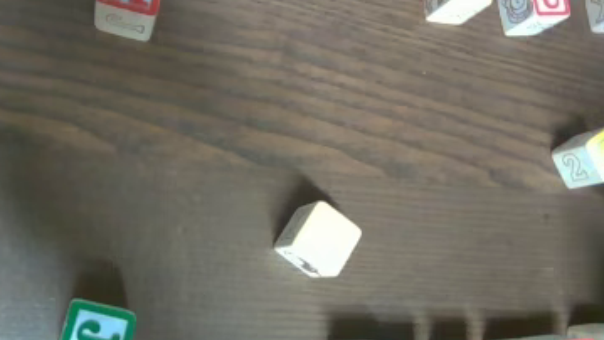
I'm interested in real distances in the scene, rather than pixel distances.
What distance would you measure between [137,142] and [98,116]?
2.4 centimetres

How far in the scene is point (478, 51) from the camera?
15.44 inches

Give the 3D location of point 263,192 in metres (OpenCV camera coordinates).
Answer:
(-0.023, 0.013, 0.312)

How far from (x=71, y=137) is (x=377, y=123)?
0.595 ft

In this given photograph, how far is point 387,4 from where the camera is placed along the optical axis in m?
0.371

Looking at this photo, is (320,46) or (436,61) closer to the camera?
(320,46)

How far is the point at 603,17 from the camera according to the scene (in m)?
0.428

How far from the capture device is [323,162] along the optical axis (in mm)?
331

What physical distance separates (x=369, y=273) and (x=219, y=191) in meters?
0.103

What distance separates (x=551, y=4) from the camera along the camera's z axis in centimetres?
38.2

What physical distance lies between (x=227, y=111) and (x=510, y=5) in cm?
21.7

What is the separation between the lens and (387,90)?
1.174ft

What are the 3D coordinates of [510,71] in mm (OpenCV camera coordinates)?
(144, -68, 399)

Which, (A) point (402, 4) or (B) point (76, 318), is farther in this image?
(A) point (402, 4)

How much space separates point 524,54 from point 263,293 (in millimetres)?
256

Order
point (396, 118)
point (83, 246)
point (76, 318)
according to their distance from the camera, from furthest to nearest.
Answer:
point (396, 118) > point (83, 246) > point (76, 318)

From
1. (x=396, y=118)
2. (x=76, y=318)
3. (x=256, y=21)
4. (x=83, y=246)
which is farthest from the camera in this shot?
(x=396, y=118)

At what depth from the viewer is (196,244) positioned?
0.291 m

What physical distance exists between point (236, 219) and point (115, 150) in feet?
0.246

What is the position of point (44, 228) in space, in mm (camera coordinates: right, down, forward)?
(-129, 29, 263)

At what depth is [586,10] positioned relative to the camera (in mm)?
439

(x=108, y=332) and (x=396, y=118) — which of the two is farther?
(x=396, y=118)

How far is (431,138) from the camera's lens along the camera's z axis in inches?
14.30
